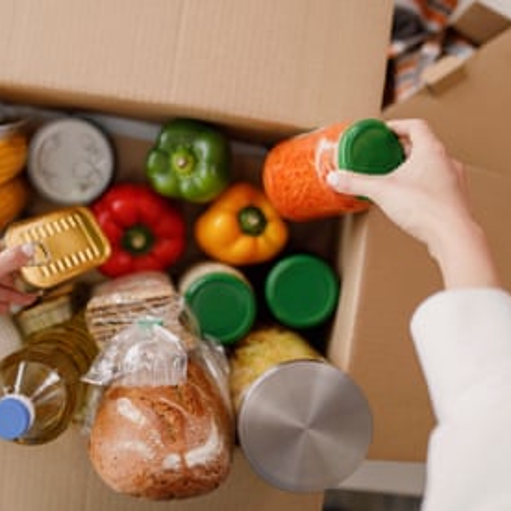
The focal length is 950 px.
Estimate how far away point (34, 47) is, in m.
0.822
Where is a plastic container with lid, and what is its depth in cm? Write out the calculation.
Position in the image: (323, 158)
Edge pixels: (267, 197), (395, 136)
Size in pixels = sqrt((395 - 267)**2 + (197 - 136)**2) = 142 px
True size ~ 12.0 cm
Distance from the camera = focal length * true size / size in pixels = 950 * 12.0 / 142 = 80.3 cm
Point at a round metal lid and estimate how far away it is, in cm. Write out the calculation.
Position in the image: (304, 426)
Edge pixels: (237, 419), (371, 434)
Size in pixels = sqrt((371 - 237)**2 + (434 - 419)**2) = 135 px
True size ~ 10.8 cm
Distance from the camera = focal length * true size / size in pixels = 950 * 10.8 / 135 = 76.0 cm
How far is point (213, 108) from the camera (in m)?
0.840
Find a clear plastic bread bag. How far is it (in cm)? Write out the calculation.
Position in the image: (160, 408)
Edge pixels: (147, 302), (165, 498)
Size in pixels = sqrt((165 - 147)**2 + (498 - 302)**2) = 197 px
True size ~ 15.8 cm
Distance from the camera = focal length * true size / size in pixels = 950 * 15.8 / 197 = 76.2 cm
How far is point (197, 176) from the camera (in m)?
0.920
